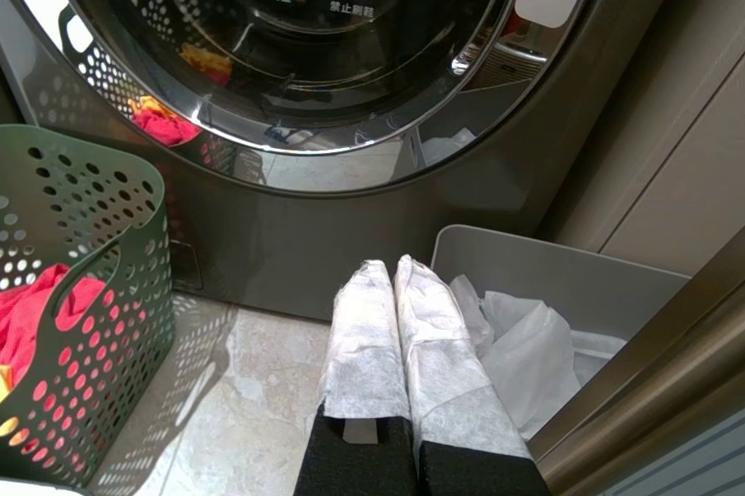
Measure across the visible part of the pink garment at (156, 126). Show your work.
Actual span ≈ 7.1 cm
Edge pixels: (131, 119), (193, 137)
Apparent span = sqrt((193 - 131)^2 + (137 - 119)^2) = 65 px
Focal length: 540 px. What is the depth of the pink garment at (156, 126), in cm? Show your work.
Distance = focal length * actual span / apparent span = 540 * 7.1 / 65 = 59.0 cm
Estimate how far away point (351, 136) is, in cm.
57.3
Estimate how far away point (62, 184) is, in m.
0.708
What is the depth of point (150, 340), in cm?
72.1
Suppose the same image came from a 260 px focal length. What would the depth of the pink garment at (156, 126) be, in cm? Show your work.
Distance = focal length * actual span / apparent span = 260 * 7.1 / 65 = 28.4 cm
